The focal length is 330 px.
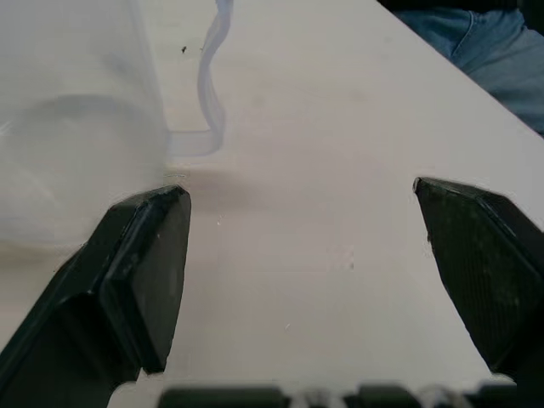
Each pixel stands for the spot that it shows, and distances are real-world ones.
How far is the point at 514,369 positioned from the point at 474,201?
0.033 meters

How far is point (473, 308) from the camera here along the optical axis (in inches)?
2.84

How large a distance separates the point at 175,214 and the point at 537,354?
7.8cm

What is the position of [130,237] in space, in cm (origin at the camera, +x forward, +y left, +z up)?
(6.3, 2.7, -0.7)

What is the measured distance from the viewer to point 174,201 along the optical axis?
83mm

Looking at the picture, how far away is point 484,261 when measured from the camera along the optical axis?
0.068m

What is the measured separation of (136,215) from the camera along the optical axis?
69 millimetres

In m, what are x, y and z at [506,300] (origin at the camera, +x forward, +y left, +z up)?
(0.063, -0.045, -0.019)

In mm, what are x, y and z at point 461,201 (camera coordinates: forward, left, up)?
(76, -44, 0)

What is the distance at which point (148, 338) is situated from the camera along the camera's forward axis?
6.4 centimetres

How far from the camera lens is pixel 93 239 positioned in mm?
63

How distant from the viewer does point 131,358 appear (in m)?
0.063

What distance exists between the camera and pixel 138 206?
0.071m

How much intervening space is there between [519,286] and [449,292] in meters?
0.024

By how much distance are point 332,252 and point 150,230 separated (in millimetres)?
103

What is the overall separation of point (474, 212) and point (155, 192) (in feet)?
0.245

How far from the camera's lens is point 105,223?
0.067 m
